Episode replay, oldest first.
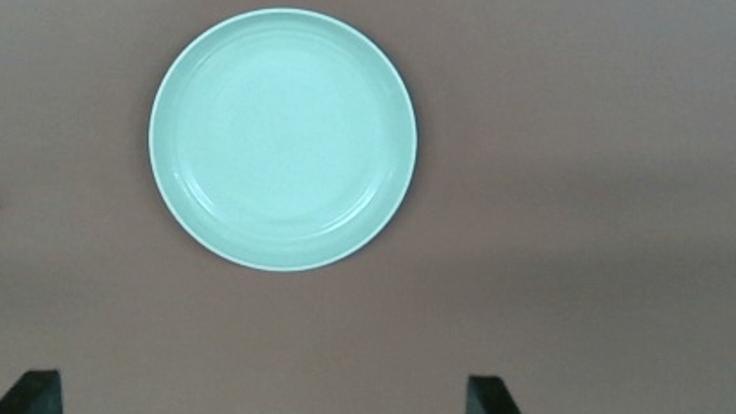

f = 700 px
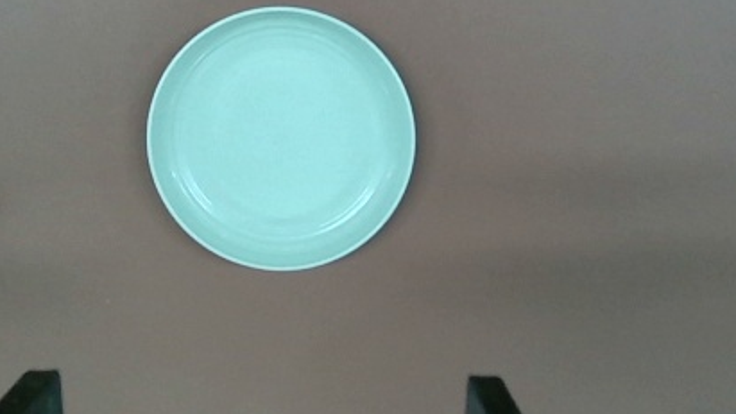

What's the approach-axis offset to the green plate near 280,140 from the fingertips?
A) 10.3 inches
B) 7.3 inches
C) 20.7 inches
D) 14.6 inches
D) 14.6 inches
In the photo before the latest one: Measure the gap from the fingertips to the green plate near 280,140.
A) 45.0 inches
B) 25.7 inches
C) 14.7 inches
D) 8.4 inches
C) 14.7 inches
